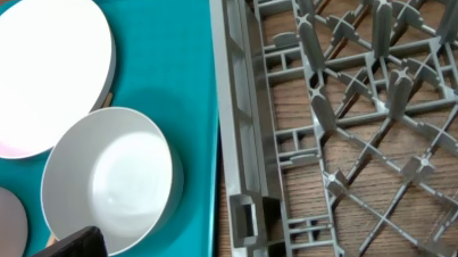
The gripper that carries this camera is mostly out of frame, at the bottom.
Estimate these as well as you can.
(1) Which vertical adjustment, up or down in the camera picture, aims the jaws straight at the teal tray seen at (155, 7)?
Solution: Up.
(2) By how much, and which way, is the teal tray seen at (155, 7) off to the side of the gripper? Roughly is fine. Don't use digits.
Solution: Fourteen centimetres left.
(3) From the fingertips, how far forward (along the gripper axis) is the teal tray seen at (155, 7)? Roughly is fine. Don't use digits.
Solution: Thirty-three centimetres.
